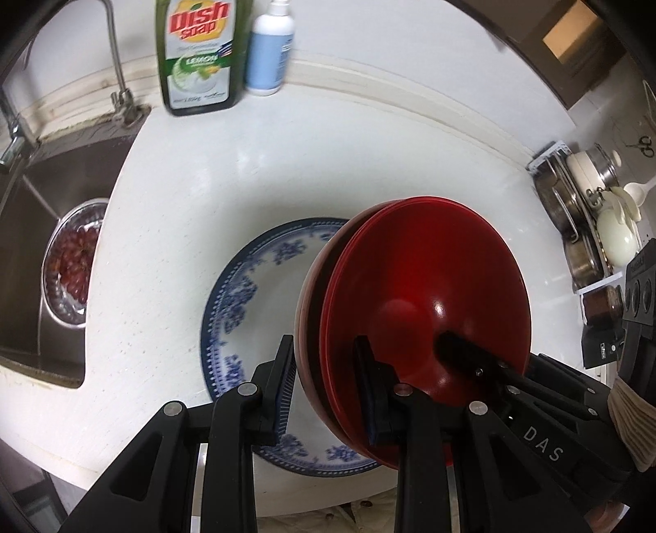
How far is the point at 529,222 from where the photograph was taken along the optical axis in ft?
1.300

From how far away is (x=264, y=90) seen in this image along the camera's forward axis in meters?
0.274

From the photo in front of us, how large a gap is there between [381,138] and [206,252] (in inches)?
11.11

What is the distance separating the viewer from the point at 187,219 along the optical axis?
0.672 feet

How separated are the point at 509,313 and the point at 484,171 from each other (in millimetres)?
407

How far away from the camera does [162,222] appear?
197 mm

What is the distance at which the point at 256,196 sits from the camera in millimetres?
232

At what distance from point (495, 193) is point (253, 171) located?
422 mm

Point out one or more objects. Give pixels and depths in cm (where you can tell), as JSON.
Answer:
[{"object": "steel sink", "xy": [37, 254]}, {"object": "tap", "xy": [117, 61]}, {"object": "white-and-blue pump bottle", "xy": [268, 49]}, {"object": "blue-and-white patterned plate", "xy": [262, 295], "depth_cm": 18.6}, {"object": "green dish soap bottle", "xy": [197, 53]}]

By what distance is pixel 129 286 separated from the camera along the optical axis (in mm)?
171

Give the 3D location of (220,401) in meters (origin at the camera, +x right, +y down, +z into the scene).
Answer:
(-0.033, 0.039, 0.069)

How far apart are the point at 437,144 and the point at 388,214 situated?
14.47 inches

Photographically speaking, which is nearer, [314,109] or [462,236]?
[462,236]

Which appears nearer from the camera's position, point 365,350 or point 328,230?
point 365,350

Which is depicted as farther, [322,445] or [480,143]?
[480,143]

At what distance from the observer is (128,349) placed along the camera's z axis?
0.155m

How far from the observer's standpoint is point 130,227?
0.186 meters

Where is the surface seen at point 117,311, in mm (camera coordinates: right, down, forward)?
(-179, 28, 161)
